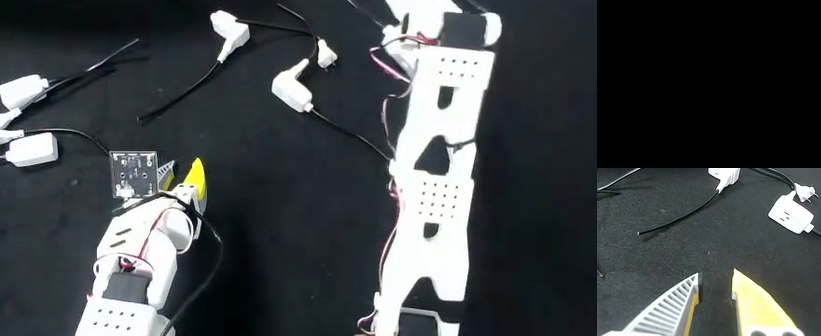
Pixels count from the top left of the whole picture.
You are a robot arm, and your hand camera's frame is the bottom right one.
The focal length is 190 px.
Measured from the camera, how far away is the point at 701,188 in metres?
0.277

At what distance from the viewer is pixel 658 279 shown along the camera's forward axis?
0.188 m

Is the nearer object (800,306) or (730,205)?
(800,306)

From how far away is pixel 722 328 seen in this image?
0.557 ft

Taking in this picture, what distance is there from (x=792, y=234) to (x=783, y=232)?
0.013 metres

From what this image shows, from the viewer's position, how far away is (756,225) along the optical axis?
24.6 centimetres

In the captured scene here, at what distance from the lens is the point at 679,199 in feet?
0.842

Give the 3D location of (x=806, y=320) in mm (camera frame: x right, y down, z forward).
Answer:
(93, 65, 182)

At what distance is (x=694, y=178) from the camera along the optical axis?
28.8 cm

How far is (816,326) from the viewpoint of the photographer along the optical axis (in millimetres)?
180

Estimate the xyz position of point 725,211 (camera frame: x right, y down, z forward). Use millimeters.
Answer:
(22, -55, 254)

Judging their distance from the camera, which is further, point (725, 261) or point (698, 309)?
point (725, 261)

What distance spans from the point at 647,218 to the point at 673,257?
2.64 inches

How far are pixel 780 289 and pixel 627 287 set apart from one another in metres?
0.153

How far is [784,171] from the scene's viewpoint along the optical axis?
0.328 m

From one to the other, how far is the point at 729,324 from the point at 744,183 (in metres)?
0.216

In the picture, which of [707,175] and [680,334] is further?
[707,175]
